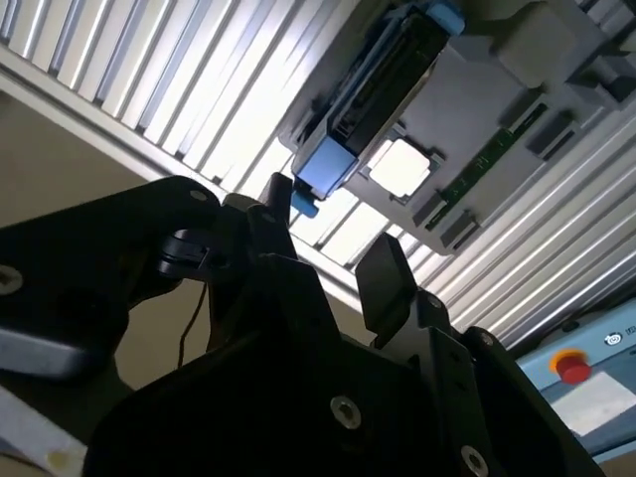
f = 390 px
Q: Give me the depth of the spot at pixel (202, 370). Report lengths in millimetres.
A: I'd estimate 68mm.
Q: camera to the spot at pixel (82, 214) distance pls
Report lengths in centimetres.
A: Somewhere near 8.2cm.
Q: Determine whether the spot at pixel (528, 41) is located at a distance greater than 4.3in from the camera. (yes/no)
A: Yes.
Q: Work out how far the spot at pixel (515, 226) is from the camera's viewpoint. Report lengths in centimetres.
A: That's 38.5cm.
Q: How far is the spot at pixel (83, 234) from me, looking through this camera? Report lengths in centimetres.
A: Roughly 7.8cm from the viewpoint.
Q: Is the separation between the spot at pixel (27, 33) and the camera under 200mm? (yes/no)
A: No.
